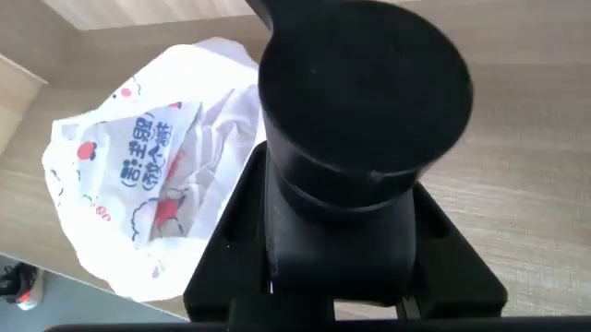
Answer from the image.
Tell me the distance between the camera and point <54, 89>. I need it in mm. Answer: Depth: 626 mm.
Pick the farther one: point <550, 205> or point <71, 315>. Answer: point <71, 315>
Say how far point <550, 205> is from point <28, 232>. I need it in mm. Answer: I get 705 mm.
Range to point <442, 263>? I need it in mm. Answer: That's 75 mm.
Any idea how far point <54, 89> is from point <71, 315>? I need it in mm. Answer: approx 985 mm
How far is point <28, 232> from where the picture was taken? I need it in mm. Answer: Roughly 471 mm.
how far away is point <62, 26> from the camera in this shot
I need it in mm. Answer: Maybe 642 mm.
Let me know the depth of point <506, 253>. I need it in mm. Answer: I'd say 288 mm.
